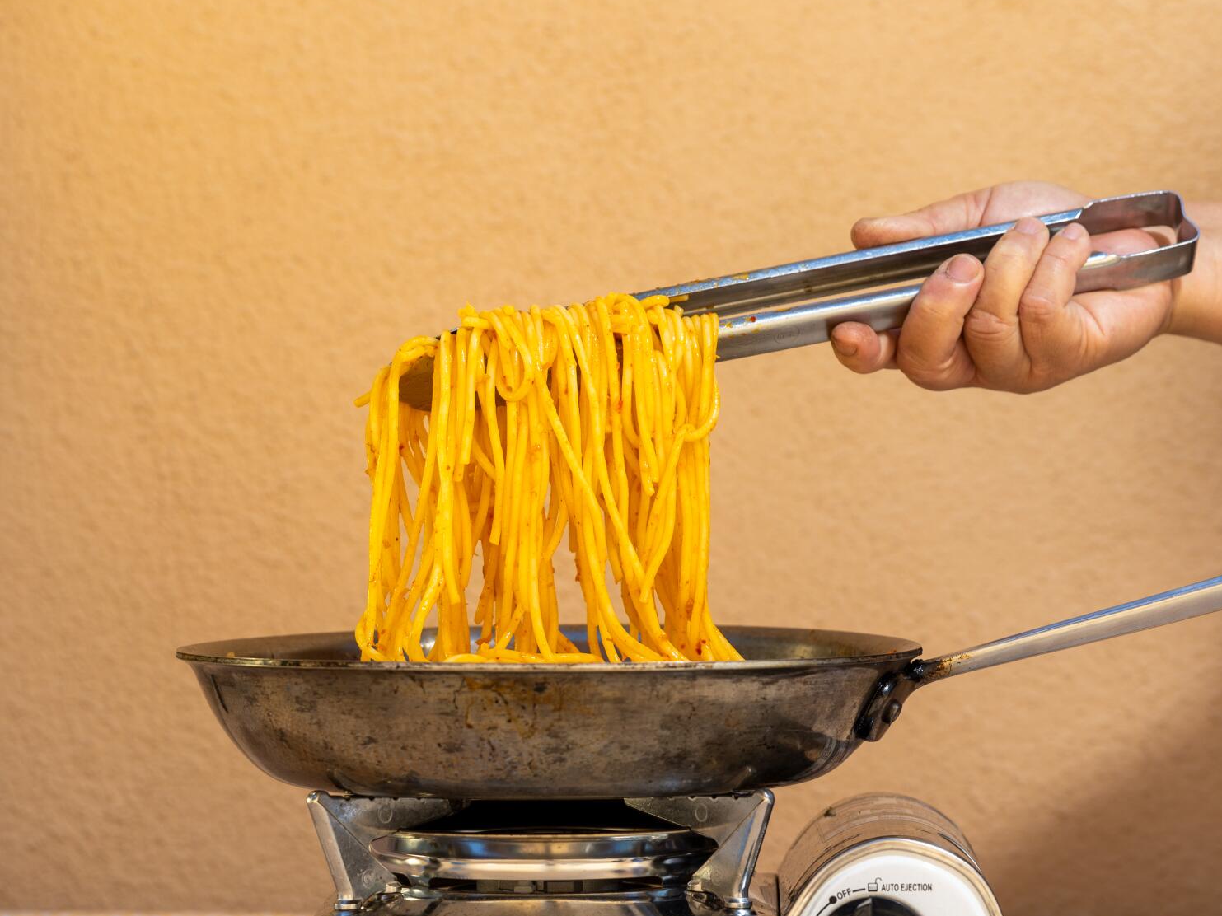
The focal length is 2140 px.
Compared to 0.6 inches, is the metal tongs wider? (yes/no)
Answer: Yes.
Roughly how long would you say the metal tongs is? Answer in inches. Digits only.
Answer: 13.0
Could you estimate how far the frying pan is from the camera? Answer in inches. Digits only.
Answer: 27.4
